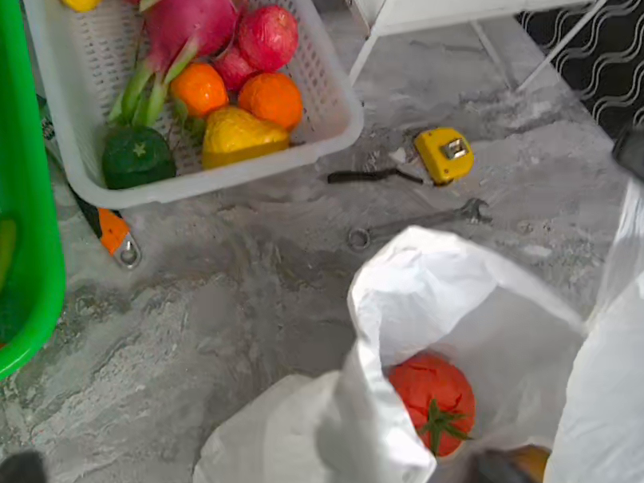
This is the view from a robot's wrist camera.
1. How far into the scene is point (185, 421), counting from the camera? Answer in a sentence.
Looking through the camera, point (185, 421) is about 453 millimetres away.
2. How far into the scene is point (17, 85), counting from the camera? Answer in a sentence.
Looking through the camera, point (17, 85) is about 404 millimetres away.
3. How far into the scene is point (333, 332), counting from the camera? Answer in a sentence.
Looking through the camera, point (333, 332) is about 520 millimetres away.
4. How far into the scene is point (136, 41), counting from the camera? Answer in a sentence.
Looking through the camera, point (136, 41) is about 553 millimetres away.
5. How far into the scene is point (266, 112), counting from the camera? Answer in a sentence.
Looking through the camera, point (266, 112) is about 508 millimetres away.
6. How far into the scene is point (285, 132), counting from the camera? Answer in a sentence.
Looking through the camera, point (285, 132) is about 496 millimetres away.
